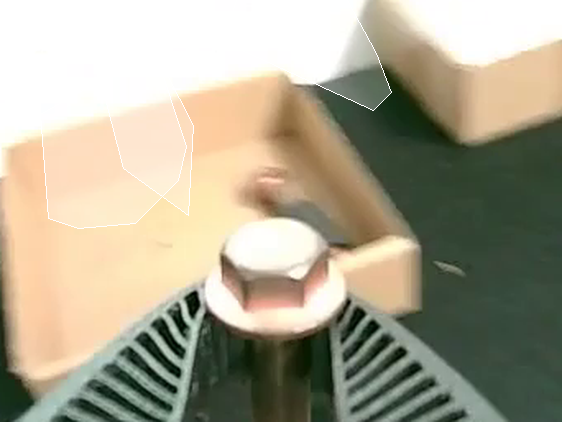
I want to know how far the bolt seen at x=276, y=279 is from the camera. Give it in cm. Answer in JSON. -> {"result_cm": 10.6}
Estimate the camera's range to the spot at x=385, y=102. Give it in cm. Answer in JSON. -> {"result_cm": 43.3}
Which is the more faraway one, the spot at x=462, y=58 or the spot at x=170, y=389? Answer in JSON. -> {"result": "spot at x=462, y=58"}
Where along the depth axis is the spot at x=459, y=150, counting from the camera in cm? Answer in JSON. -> {"result_cm": 39.2}
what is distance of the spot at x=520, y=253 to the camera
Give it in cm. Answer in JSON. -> {"result_cm": 33.3}
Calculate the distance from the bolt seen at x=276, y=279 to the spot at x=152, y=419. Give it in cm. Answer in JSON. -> {"result_cm": 2.5}
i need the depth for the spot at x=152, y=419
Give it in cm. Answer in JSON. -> {"result_cm": 9.4}
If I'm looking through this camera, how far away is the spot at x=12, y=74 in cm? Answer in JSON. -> {"result_cm": 39.1}
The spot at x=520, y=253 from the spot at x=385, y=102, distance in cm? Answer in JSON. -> {"result_cm": 13.9}
